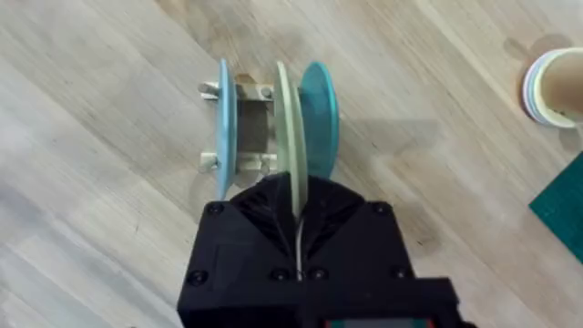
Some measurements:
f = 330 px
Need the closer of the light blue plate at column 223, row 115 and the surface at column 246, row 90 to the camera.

The light blue plate at column 223, row 115

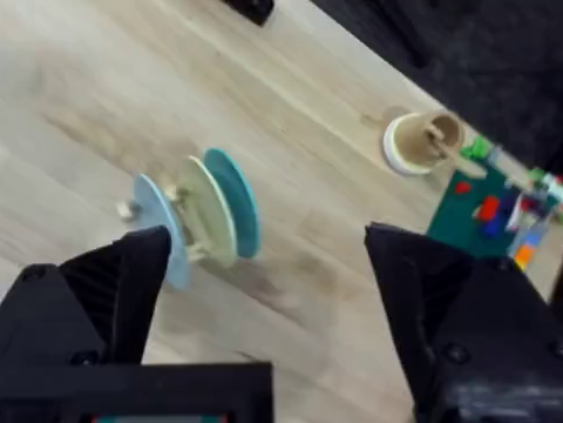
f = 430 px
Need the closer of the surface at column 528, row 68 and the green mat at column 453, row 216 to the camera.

The green mat at column 453, row 216

